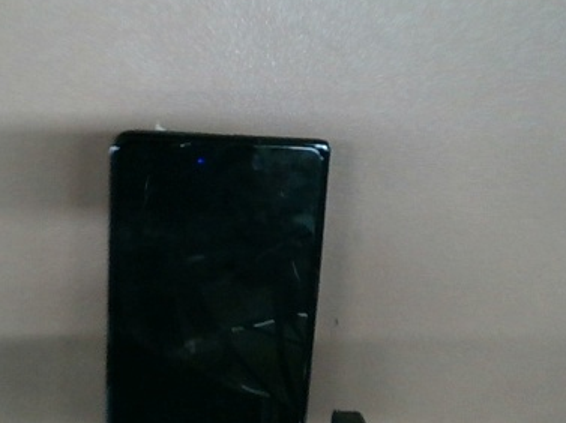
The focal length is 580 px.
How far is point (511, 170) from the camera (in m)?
0.196
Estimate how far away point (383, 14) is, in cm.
18.7
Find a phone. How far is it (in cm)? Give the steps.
Position in the image: (216, 219)
Endpoints: (108, 339), (311, 348)
Apparent size = sqrt((311 - 108)^2 + (348 - 339)^2) = 203 px
True size ≈ 6.8 cm
Depth = focal length * true size / apparent size = 580 * 6.8 / 203 = 19.4 cm
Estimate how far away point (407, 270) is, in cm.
20.3
